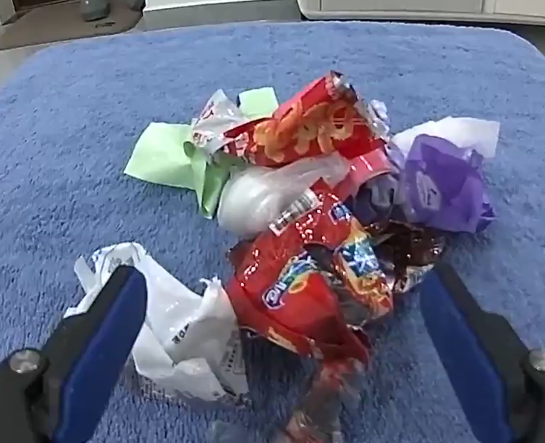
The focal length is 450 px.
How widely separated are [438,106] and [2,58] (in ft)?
6.306

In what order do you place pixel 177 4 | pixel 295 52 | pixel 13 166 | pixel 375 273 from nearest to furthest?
pixel 375 273 < pixel 13 166 < pixel 295 52 < pixel 177 4

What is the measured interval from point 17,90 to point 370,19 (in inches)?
48.34

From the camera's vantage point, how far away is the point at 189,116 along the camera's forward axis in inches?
13.12

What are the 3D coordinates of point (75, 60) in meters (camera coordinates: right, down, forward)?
(-0.214, -0.166, 0.422)

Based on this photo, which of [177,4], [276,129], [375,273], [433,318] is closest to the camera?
[433,318]

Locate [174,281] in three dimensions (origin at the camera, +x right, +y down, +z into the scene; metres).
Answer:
(-0.037, 0.023, 0.167)

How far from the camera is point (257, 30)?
1.431 feet

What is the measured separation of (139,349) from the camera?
15.7 centimetres

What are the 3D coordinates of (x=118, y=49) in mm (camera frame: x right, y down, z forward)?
(-168, -179, 431)

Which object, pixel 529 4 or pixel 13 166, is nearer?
pixel 13 166

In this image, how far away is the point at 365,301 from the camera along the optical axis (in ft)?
0.497

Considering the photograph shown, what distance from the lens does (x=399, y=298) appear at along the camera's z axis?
215mm

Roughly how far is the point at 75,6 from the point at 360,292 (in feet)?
7.600

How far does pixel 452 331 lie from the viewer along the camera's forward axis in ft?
0.297

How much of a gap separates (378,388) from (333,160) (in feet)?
0.344

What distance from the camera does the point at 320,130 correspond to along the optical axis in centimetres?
19.4

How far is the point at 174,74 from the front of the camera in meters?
0.384

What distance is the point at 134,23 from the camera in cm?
165.6

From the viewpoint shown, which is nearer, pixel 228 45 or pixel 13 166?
pixel 13 166

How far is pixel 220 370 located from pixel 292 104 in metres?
0.116

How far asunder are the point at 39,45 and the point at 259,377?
1.946 metres

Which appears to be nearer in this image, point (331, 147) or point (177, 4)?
point (331, 147)
